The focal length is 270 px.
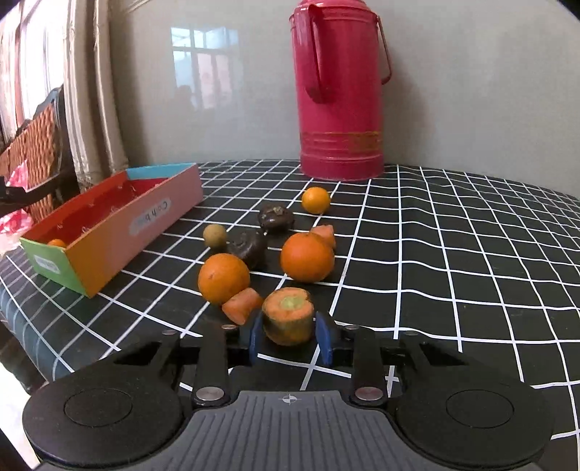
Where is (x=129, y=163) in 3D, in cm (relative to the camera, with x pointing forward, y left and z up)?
(74.6, 52.6, 28.8)

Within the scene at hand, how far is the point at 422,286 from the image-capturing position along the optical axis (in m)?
0.197

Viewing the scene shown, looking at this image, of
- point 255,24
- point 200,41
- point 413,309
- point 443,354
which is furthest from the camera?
point 200,41

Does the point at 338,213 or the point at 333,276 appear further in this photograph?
the point at 338,213

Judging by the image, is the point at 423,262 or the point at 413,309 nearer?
the point at 413,309

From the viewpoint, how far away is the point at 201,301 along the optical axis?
205 mm

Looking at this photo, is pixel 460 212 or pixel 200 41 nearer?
pixel 460 212

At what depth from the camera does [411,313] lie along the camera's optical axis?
0.174 m

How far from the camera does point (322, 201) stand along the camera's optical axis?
1.001ft

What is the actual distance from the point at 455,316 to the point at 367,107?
33.0 centimetres

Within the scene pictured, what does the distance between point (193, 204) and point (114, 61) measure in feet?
2.314

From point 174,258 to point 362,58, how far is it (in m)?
0.373

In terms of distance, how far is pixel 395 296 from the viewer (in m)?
0.190

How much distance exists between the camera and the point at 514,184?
1.276 feet

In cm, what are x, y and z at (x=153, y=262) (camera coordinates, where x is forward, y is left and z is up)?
(25.8, 14.2, -1.2)

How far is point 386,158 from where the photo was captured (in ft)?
1.649

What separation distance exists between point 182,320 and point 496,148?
0.600 m

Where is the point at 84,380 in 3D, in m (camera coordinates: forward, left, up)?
(0.050, 0.054, -0.034)

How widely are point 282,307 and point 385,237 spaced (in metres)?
0.162

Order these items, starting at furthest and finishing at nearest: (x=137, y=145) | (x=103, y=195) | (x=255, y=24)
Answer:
1. (x=137, y=145)
2. (x=255, y=24)
3. (x=103, y=195)

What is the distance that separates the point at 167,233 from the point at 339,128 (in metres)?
0.286

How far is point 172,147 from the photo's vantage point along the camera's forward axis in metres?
0.661

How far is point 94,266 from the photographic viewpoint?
213mm
